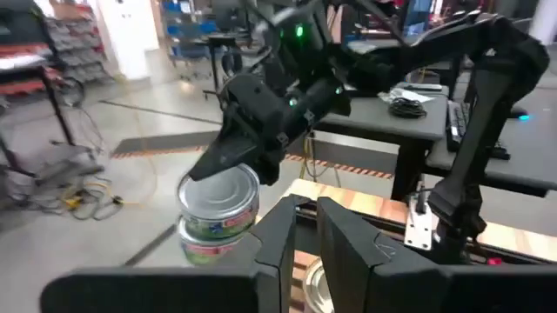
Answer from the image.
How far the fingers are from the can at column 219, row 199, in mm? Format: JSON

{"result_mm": 187}

